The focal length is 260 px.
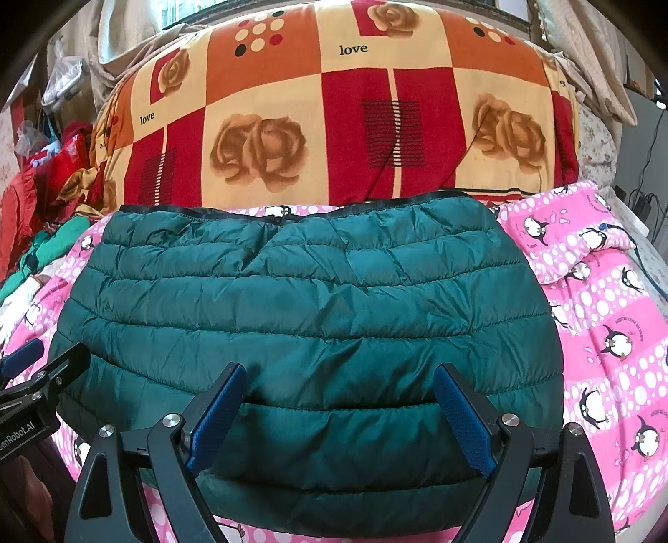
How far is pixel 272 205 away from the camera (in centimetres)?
43.7

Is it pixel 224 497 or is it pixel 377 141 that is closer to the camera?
pixel 224 497

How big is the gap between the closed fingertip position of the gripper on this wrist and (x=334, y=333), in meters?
0.02

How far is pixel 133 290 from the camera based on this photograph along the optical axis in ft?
0.56

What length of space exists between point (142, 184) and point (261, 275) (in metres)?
0.57

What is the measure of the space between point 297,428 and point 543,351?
154mm

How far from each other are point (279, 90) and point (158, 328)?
1.551ft

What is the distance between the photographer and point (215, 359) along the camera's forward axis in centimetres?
12.9

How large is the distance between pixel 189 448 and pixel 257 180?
0.46 m

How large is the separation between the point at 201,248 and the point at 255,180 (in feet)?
0.99

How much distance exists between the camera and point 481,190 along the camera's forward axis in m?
0.39

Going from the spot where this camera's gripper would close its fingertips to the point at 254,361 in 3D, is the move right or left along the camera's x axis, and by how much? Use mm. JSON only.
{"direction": "left", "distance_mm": 45}

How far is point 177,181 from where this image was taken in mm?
445

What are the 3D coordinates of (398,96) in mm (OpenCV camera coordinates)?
(114, -367, 359)

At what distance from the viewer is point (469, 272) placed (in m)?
0.17

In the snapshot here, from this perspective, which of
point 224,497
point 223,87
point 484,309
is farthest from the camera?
point 223,87

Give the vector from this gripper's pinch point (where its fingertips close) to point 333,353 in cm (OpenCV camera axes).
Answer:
(-0.3, -0.6, 0.5)

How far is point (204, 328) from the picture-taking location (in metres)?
0.14

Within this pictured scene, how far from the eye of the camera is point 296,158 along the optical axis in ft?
1.36

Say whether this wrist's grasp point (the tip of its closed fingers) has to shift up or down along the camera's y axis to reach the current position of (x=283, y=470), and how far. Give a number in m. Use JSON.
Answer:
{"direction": "down", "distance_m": 0.046}

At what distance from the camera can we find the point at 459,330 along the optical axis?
148mm

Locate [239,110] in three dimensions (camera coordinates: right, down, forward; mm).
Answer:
(-191, -369, 388)

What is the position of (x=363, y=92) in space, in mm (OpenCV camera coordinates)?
(49, -371, 362)

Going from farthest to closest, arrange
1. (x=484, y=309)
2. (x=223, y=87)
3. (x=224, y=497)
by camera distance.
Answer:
(x=223, y=87) → (x=484, y=309) → (x=224, y=497)

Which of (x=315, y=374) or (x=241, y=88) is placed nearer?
(x=315, y=374)

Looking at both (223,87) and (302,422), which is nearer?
(302,422)

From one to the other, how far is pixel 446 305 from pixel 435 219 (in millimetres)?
89
